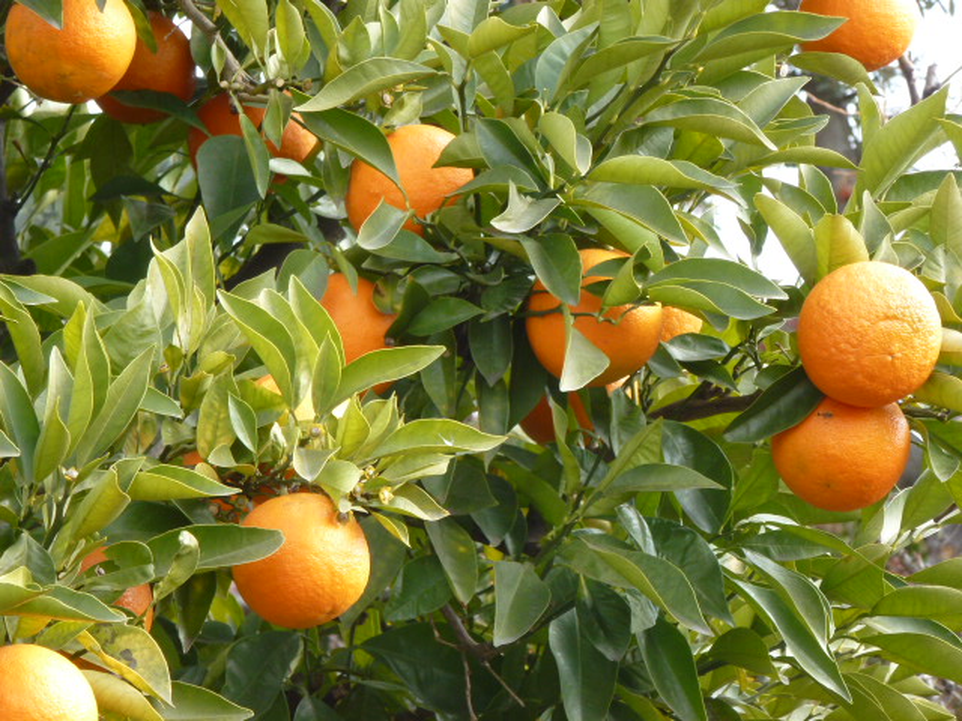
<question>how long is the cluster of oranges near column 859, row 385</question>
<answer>It's about 13.3 cm long.</answer>
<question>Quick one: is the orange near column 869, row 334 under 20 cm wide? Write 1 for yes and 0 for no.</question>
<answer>1</answer>
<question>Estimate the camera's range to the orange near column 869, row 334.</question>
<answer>It's 104.5 cm away.</answer>
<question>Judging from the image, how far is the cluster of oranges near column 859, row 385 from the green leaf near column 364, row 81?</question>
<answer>They're about 30.5 cm apart.</answer>
